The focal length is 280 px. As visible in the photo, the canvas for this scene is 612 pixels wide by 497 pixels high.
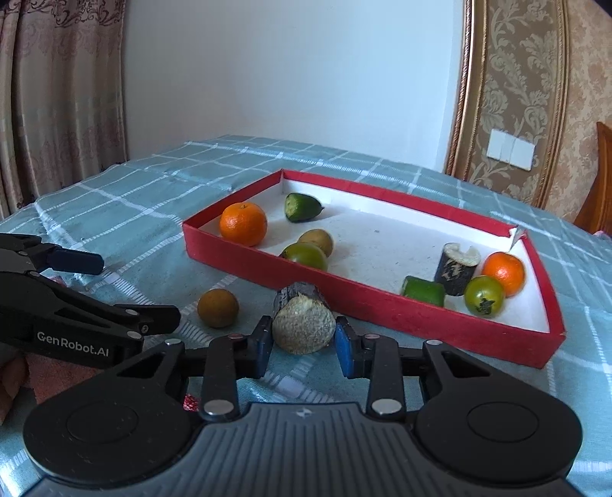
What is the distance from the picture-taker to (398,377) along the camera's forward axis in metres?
0.068

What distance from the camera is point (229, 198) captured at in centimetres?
27.7

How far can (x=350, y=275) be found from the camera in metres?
0.233

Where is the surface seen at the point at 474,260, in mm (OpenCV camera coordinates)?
(141, 4, 206)

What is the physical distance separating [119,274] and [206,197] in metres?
0.171

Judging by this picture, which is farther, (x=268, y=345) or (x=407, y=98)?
(x=407, y=98)

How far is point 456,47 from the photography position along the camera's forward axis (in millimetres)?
587

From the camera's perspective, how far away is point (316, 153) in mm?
602

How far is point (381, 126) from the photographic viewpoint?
2.653ft

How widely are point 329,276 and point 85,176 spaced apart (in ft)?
3.740

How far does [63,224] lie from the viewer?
0.278 meters

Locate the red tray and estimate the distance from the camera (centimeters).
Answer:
(383,306), 17.4 centimeters

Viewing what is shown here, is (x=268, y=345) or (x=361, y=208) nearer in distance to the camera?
(x=268, y=345)

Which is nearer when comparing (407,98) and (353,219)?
(353,219)

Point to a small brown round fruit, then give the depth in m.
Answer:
[218, 308], 0.167 m

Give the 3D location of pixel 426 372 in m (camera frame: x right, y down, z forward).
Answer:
(0.038, 0.037, 0.078)

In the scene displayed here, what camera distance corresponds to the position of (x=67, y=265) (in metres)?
0.177

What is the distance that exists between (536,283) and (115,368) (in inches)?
12.21

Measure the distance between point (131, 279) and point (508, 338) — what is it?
28.6cm
